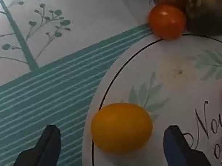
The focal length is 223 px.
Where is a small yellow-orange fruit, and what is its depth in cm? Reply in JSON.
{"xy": [121, 127], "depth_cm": 12.0}
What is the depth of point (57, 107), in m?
0.142
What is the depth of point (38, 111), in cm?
13.8
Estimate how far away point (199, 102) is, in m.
0.164
